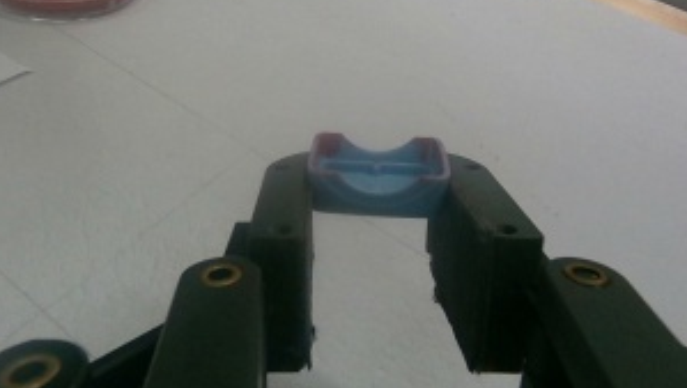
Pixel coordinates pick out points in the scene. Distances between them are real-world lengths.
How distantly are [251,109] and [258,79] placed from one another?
0.073ft

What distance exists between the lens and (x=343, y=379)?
5.73 inches

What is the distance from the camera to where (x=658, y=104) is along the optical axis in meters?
0.283

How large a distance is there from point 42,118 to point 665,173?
0.277m

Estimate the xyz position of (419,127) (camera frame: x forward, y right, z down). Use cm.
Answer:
(22.9, 3.5, -3.1)

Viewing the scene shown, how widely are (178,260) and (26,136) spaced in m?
0.081

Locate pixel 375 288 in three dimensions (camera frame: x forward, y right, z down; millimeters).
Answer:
(168, 11, 31)

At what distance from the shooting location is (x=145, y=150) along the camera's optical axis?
18.8cm

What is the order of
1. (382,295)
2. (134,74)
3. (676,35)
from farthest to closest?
(676,35) > (134,74) > (382,295)

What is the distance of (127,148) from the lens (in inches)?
7.36

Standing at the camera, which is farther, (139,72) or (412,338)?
(139,72)

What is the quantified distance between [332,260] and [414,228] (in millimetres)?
36

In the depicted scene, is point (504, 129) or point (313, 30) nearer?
point (504, 129)

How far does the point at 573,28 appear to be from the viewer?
0.327 m

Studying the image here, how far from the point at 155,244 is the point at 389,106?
0.125m

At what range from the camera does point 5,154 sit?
174 millimetres

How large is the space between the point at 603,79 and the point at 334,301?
0.225 m

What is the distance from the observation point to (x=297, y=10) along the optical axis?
0.914 feet

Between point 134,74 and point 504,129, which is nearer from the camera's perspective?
point 134,74

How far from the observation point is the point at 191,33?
0.804 ft

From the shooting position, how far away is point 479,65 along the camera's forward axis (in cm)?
27.6

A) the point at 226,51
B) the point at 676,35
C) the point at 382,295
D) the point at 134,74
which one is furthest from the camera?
the point at 676,35

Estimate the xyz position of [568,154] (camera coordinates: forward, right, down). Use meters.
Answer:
(0.237, 0.106, -0.019)
